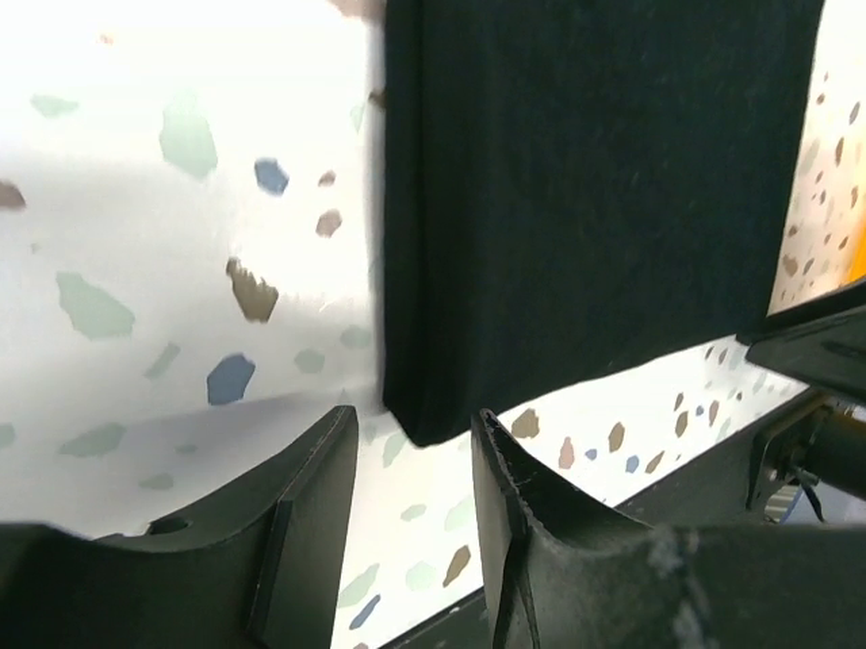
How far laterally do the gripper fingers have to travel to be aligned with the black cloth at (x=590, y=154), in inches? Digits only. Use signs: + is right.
+2.5

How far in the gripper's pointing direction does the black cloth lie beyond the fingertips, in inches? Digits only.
3.8

